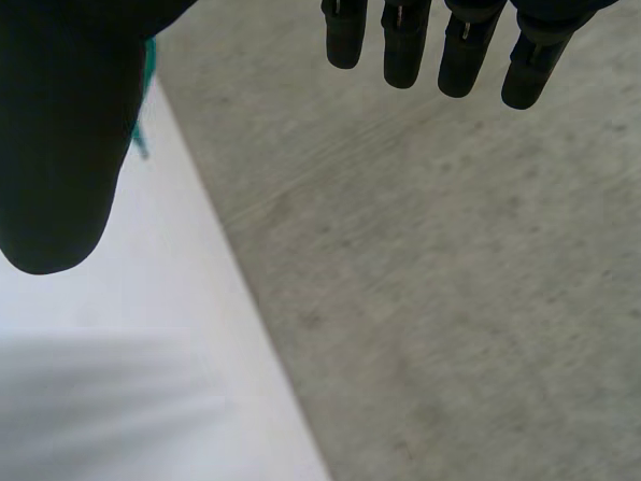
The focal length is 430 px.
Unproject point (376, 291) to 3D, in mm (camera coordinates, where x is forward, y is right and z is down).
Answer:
(608, 81, 72)

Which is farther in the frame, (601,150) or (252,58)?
(252,58)

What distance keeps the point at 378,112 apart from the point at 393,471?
1.701ft

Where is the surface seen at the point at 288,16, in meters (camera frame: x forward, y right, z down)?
(0.760, -0.057, -0.405)

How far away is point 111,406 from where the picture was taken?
283 millimetres

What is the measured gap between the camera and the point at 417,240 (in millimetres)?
608

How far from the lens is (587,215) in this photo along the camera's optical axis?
55.4cm

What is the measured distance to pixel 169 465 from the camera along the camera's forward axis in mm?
303

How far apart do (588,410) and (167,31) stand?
37.05 inches

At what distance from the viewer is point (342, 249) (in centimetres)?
63.5

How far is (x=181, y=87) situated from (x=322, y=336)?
52.9 centimetres

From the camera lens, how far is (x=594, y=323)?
20.66 inches

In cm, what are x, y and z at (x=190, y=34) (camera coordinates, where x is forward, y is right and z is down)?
(81.4, -25.0, -39.7)

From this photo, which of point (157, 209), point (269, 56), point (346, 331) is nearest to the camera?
point (157, 209)

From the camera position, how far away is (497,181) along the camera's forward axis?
59.6cm

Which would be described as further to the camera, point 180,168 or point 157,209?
point 180,168

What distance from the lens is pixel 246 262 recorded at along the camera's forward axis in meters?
0.673

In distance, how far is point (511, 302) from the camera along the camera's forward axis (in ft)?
1.825

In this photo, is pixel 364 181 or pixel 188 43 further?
pixel 188 43

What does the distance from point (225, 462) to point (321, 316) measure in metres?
0.280

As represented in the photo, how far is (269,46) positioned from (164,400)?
635 millimetres

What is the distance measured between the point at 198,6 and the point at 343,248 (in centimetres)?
57.6

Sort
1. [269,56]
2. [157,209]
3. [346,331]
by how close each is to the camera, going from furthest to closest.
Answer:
1. [269,56]
2. [346,331]
3. [157,209]
